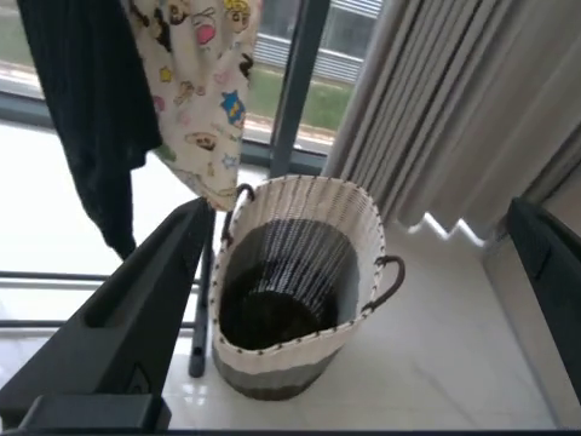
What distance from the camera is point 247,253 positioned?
102.7 cm

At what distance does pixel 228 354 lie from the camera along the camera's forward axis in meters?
0.676

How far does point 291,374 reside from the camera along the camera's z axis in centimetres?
81.2

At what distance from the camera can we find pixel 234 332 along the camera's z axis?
1091 mm

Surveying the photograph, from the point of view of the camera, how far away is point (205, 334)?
1067mm

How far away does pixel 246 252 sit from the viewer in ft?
3.326

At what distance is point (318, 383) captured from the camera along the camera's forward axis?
1070 millimetres

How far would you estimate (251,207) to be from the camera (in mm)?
893
